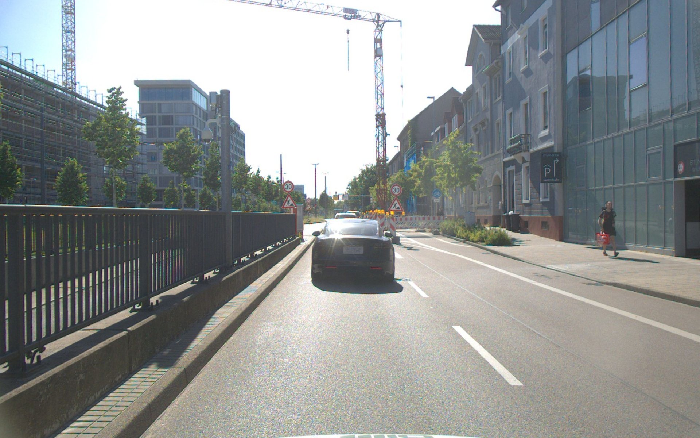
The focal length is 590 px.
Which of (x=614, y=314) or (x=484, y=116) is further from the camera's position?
(x=484, y=116)

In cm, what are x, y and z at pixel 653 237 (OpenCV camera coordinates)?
(1103, 78, 2181)

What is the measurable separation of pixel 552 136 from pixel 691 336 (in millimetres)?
24991

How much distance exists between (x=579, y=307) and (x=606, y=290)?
3.09 metres

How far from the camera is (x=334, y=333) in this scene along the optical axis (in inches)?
306

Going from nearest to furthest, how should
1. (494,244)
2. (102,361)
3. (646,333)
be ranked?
(102,361)
(646,333)
(494,244)

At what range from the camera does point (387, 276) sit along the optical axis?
13063mm

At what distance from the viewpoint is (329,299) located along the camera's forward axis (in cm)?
1100

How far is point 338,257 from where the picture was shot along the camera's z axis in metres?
12.9

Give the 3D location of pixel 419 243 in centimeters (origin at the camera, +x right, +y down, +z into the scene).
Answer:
(332, 139, 3054)

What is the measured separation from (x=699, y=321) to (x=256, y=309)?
697 centimetres

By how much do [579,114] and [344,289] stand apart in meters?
20.5

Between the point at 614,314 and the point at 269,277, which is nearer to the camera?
the point at 614,314

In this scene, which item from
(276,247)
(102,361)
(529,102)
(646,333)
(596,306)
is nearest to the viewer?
(102,361)

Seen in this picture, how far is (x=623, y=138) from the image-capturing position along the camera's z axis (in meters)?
24.0

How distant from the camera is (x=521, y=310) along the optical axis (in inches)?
398

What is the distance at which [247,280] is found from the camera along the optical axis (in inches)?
438

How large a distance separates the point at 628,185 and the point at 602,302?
47.0 ft

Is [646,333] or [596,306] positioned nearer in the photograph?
[646,333]

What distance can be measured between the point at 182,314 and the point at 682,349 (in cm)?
597

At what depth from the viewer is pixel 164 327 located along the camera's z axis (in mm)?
5880

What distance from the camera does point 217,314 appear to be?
8076 millimetres

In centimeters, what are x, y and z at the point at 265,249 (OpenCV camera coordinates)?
(-243, 87, 1581)
